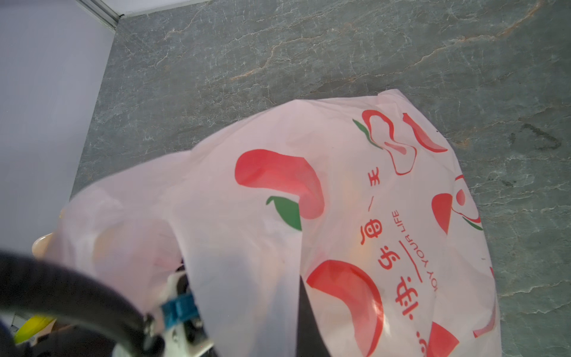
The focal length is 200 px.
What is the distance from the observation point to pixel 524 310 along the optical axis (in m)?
0.229

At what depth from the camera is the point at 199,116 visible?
1.355 ft

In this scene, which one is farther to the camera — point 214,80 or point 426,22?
point 214,80

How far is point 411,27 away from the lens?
0.320 m

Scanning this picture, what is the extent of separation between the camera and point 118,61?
529 mm

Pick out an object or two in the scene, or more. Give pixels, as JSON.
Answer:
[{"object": "pale pink plastic bag", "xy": [355, 191]}]

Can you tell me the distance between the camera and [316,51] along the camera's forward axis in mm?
361

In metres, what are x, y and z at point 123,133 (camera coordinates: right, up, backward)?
(-0.392, 0.087, -0.475)

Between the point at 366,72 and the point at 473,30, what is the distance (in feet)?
0.505

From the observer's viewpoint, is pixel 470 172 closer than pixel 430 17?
Yes

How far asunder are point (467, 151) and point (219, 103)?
0.416m

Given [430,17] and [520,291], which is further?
[430,17]

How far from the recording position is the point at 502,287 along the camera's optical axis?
0.777 feet

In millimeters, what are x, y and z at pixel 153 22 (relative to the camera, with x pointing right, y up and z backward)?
(-348, 362, -514)

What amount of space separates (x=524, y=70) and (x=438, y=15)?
0.136 meters

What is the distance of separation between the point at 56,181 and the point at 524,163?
0.901 metres

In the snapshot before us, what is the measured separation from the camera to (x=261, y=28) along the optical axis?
40.6 centimetres

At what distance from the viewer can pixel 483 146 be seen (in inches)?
10.48
